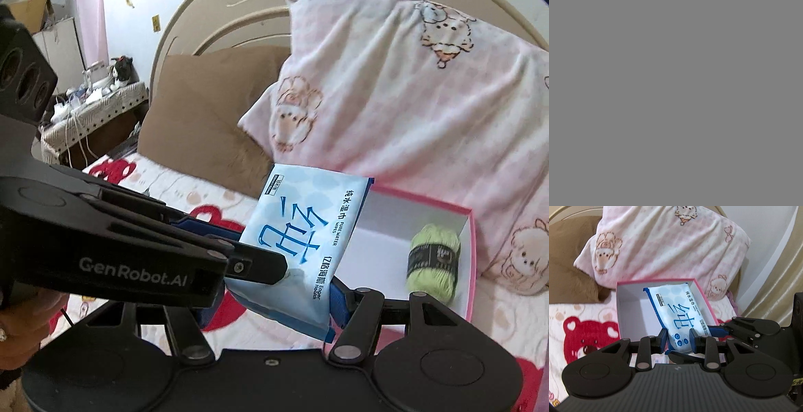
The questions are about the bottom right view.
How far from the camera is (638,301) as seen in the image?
0.439 meters

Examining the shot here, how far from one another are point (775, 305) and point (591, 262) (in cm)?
98.7

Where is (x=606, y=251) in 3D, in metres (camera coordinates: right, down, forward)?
(-0.219, -0.169, 0.286)

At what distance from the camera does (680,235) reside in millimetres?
340

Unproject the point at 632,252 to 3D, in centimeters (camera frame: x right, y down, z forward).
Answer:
(-13.9, -16.8, 32.2)

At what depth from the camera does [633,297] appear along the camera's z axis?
0.413 meters

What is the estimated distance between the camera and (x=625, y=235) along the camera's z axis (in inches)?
10.98

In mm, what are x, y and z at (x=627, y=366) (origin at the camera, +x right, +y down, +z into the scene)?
(-29, 35, 57)

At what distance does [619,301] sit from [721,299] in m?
0.482

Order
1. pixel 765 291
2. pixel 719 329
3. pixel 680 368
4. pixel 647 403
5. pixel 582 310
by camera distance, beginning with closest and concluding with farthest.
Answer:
pixel 647 403
pixel 680 368
pixel 719 329
pixel 582 310
pixel 765 291

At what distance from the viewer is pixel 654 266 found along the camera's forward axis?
0.386m

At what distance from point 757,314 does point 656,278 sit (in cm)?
71.7

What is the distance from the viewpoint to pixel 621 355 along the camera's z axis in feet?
0.223

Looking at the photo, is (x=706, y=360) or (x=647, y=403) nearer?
(x=647, y=403)

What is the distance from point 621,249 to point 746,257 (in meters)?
0.736

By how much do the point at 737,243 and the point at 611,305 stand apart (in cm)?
55.7

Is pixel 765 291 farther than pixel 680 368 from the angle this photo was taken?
Yes

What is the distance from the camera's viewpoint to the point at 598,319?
345mm

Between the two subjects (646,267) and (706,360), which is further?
(646,267)

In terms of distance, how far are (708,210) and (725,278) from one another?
0.302 metres

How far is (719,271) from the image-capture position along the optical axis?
1.522 ft

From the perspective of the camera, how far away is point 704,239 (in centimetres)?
36.6

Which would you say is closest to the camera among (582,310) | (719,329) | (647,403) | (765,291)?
(647,403)
